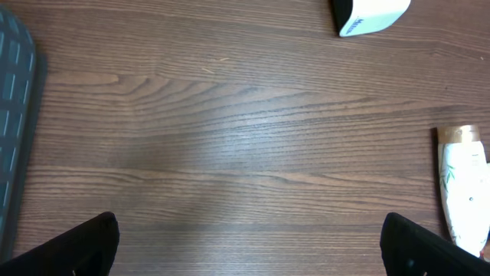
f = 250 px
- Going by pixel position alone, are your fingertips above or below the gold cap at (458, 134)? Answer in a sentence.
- In the photo, the fingertips are below the gold cap at (458, 134).
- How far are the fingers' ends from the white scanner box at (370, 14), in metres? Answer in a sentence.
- The Euclidean distance from the gripper fingertips to the white scanner box at (370, 14) is 0.353 metres.
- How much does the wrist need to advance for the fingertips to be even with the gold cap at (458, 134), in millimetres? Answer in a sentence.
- Looking down the gripper's axis, the fingertips are behind the gold cap at (458, 134) by 253 millimetres.
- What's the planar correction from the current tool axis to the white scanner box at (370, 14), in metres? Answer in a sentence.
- It's 0.167 metres right and 0.077 metres up in the gripper's frame.
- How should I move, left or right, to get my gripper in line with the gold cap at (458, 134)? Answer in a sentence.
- From the hand's current position, the gold cap at (458, 134) is to the right.
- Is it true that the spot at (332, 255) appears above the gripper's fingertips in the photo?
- No.
